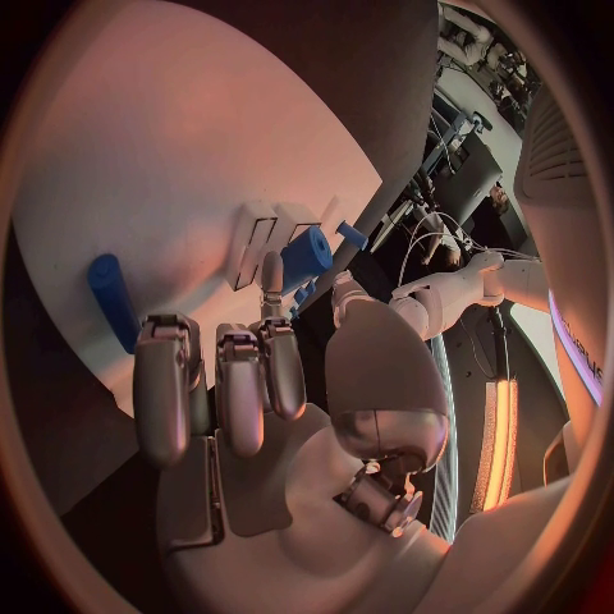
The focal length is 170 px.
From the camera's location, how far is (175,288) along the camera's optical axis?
0.296ft

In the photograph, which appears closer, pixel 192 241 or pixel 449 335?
pixel 192 241

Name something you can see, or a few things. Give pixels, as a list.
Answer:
- loose blue peg [111, 301]
- board [152, 168]

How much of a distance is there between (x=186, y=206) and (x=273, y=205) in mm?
61

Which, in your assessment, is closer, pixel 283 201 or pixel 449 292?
pixel 283 201

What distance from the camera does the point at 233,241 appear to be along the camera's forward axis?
10.5 cm

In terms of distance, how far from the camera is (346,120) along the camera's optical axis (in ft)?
0.322

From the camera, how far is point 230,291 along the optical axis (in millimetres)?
147

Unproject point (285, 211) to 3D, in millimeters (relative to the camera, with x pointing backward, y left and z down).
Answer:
(-114, 11, -54)

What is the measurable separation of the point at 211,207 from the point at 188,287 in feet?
0.157

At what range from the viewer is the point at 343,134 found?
108 millimetres

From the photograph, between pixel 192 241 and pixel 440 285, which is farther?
pixel 440 285

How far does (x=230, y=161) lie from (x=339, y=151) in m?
0.098

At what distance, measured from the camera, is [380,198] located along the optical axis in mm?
353

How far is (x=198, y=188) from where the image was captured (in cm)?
6.3

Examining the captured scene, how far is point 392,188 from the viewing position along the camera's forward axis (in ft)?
1.216

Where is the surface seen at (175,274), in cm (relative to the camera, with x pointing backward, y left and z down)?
(-8.3, 7.3, -1.5)

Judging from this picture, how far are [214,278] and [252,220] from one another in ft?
0.161
